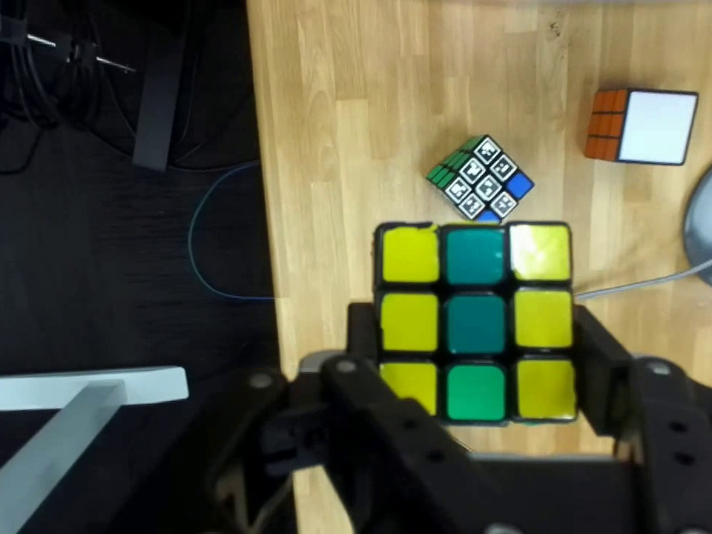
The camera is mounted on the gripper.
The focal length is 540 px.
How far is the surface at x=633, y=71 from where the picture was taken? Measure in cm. The camera is 45.8 cm from the surface at x=633, y=71.
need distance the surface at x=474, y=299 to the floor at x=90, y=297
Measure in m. It's about 1.302 m.
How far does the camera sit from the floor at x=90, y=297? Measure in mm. The camera is 1278 mm from the floor at x=90, y=297.
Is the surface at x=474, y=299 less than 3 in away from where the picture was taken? Nope.
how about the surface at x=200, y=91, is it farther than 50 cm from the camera Yep.
